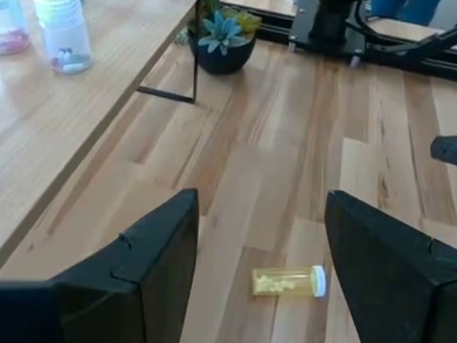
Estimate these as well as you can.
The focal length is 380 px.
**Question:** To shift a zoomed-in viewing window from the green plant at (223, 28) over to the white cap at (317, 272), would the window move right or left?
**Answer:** right

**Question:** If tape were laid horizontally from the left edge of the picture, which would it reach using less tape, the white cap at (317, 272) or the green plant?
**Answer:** the green plant

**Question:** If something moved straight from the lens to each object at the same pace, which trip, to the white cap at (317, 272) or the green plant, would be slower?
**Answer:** the green plant

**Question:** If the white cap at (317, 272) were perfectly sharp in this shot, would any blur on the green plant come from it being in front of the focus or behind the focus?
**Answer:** behind the focus

